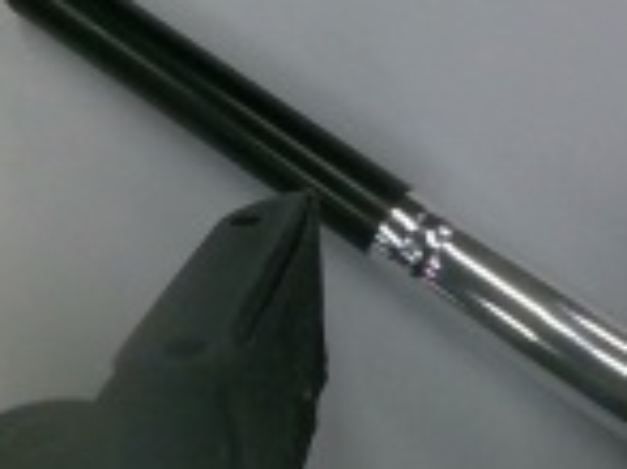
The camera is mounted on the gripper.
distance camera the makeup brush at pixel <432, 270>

~13.2 centimeters.

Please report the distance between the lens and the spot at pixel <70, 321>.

~15.4 centimeters.

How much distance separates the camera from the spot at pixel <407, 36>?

~14.6 centimeters.

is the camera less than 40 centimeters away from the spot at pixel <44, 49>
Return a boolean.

True

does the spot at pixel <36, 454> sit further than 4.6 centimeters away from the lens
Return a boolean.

True

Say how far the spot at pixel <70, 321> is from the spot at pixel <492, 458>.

~6.9 centimeters.

